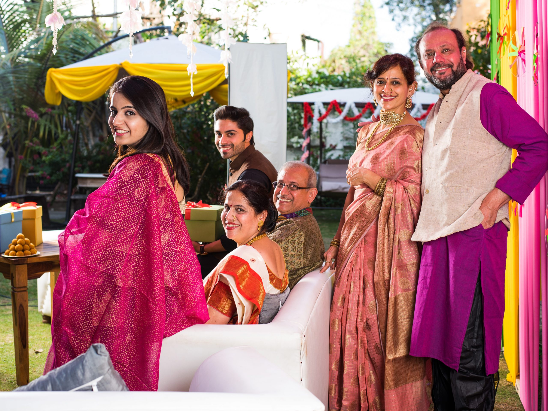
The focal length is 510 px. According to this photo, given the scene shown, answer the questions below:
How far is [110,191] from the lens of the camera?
159cm

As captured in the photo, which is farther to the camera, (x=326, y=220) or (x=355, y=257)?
(x=326, y=220)

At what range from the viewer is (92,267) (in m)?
1.56

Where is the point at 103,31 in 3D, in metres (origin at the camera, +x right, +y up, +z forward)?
(-3.62, 3.71, 10.88)

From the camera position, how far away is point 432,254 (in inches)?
79.0

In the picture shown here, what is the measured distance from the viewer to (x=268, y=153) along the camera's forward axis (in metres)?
3.78

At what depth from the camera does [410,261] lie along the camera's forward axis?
214 cm

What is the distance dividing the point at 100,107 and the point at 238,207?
8373 millimetres

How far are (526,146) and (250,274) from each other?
3.55 feet

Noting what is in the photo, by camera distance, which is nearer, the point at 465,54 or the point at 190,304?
the point at 190,304

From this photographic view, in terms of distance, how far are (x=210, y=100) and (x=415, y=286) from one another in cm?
708

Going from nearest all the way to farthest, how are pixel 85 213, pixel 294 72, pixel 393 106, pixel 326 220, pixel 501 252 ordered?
pixel 85 213, pixel 501 252, pixel 393 106, pixel 326 220, pixel 294 72

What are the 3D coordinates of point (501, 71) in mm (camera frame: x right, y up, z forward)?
(1222, 721, 2750)

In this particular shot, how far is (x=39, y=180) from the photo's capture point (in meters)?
9.59

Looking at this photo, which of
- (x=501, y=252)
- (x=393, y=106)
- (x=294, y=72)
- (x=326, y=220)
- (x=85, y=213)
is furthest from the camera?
(x=294, y=72)

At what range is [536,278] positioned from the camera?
2051 millimetres

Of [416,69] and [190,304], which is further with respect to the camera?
[416,69]

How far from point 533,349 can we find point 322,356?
888mm

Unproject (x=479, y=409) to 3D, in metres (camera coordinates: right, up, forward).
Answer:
(0.77, -0.77, 1.93)

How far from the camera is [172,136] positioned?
1.79m

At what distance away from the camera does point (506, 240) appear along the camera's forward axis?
1963mm

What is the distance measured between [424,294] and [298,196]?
753 mm

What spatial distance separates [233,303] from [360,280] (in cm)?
68
